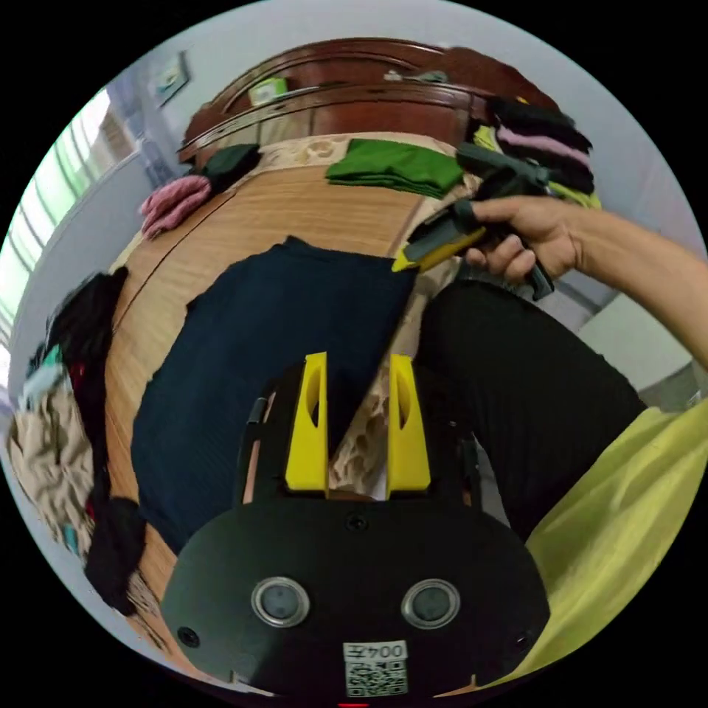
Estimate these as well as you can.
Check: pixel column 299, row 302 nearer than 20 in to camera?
yep

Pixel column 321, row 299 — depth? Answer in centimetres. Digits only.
30.1

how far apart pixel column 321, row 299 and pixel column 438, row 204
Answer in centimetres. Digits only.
43.2

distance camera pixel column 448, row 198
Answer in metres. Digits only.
0.454

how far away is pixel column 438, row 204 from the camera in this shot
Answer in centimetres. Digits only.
42.9

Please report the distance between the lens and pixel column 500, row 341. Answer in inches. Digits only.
9.5

